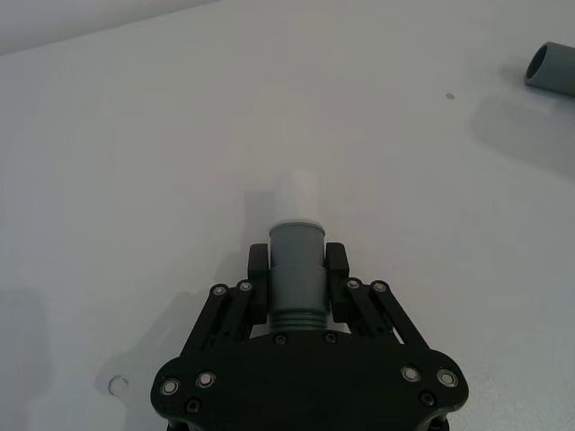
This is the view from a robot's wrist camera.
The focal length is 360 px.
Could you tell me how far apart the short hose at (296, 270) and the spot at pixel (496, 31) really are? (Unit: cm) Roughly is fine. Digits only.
31

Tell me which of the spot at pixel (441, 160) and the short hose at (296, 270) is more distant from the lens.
spot at pixel (441, 160)

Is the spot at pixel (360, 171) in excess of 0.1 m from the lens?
Yes.

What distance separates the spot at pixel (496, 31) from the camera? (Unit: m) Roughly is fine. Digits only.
0.31

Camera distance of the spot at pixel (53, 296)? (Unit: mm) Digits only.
169

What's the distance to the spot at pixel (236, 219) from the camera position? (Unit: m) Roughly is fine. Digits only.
0.20

